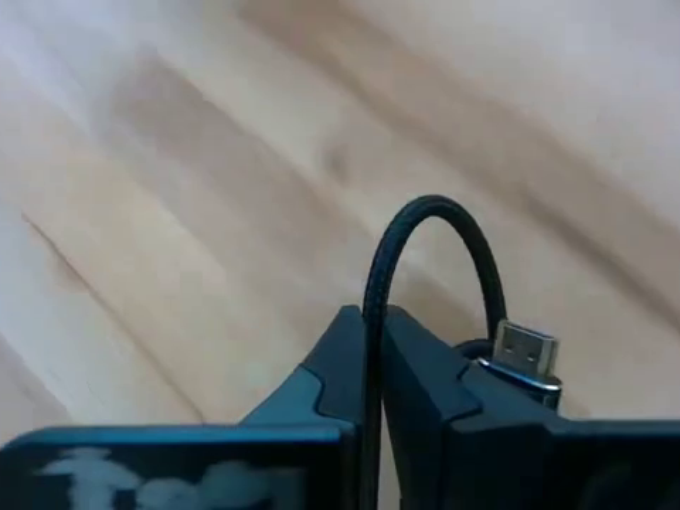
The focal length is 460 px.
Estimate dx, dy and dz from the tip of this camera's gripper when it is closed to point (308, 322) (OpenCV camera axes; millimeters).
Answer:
(-21, 6, 55)

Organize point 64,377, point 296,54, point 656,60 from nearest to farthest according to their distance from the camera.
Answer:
1. point 656,60
2. point 296,54
3. point 64,377

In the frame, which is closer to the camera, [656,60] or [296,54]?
[656,60]

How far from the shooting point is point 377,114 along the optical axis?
0.158 m

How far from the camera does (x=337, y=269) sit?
162 millimetres

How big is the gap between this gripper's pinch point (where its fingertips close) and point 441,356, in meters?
0.032

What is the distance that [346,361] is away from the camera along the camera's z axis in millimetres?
76

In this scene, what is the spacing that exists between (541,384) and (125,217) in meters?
0.159

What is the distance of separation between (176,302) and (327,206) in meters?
0.070

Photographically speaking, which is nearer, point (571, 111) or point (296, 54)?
point (571, 111)

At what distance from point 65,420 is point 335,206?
0.143 metres

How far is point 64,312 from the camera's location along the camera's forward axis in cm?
18.9

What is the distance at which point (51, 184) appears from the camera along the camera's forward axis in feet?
0.624

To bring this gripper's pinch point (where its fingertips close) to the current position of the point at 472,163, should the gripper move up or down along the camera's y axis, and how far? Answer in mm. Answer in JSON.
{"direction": "up", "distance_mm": 48}

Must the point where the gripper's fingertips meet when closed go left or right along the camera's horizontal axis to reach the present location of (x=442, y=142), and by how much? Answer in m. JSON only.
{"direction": "right", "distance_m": 0.024}

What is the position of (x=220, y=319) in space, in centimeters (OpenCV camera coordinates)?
(-4.5, 2.4, 17.3)

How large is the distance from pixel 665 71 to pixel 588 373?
0.095 meters

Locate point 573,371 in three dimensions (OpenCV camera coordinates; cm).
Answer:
(7.3, 3.7, 14.5)

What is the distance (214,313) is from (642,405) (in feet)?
0.475

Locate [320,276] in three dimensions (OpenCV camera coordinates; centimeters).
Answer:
(-0.7, 0.8, 16.3)

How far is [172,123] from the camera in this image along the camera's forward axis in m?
0.177

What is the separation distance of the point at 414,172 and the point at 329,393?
0.105 meters

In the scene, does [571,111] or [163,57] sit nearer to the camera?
[571,111]

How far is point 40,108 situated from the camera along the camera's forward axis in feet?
0.628

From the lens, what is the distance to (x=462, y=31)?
152 millimetres

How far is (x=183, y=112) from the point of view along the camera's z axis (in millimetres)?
176

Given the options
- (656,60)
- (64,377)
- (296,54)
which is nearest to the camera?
(656,60)
